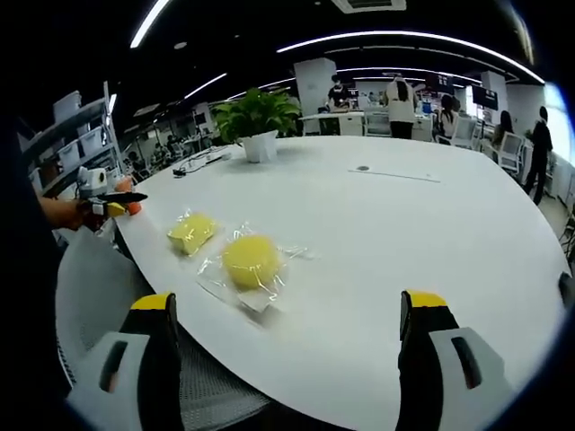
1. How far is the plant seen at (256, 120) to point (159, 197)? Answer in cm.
Roughly 56.0 cm
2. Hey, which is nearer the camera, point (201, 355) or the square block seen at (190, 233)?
Point (201, 355)
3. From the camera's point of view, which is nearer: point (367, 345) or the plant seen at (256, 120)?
Point (367, 345)
